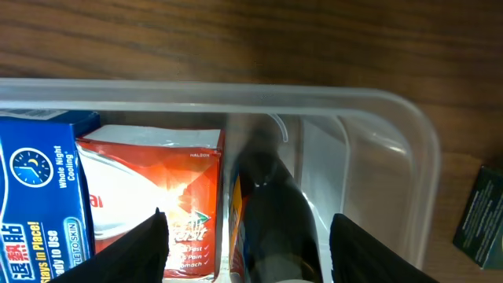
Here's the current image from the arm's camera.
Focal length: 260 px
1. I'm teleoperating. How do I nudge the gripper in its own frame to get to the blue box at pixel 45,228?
Left: 0.102 m / down: 0.022 m / forward: 0.024 m.
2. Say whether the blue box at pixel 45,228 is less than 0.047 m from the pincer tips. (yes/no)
No.
